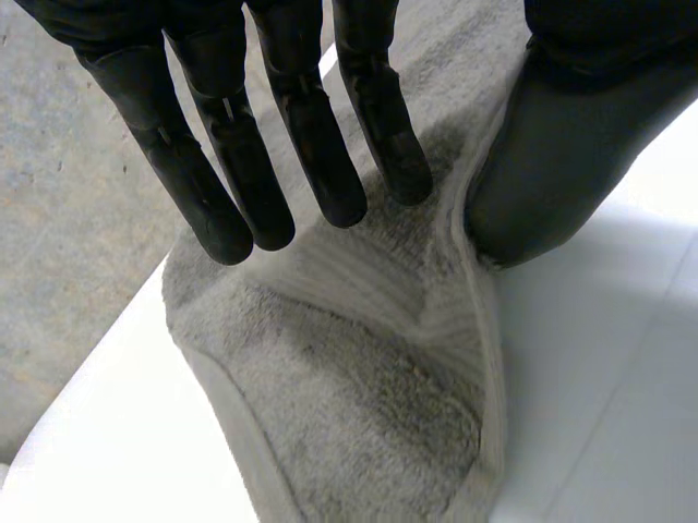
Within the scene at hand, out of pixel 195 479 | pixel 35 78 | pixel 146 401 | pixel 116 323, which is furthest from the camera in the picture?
pixel 116 323

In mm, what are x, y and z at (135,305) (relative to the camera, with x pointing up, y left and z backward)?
(-49, 261, -518)

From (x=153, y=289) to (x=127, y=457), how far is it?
221 millimetres

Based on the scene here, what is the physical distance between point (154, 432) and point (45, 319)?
270mm

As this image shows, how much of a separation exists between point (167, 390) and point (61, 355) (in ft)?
0.82

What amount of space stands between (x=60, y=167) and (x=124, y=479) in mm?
355

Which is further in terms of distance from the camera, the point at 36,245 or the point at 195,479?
the point at 36,245

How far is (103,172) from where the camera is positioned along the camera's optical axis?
1.653 feet

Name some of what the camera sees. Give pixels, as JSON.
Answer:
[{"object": "towel", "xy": [371, 393]}]

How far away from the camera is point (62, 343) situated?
51.2 cm

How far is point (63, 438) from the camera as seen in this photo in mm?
433

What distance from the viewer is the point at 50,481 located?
1.294ft

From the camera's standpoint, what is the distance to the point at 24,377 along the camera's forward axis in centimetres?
49.9

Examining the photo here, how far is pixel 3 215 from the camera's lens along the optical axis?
46.5 centimetres

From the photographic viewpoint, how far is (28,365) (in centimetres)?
49.9

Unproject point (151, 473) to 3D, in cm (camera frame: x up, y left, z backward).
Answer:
(-15.1, 14.4, -30.8)

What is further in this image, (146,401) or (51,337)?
(51,337)

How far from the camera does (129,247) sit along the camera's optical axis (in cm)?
53.1
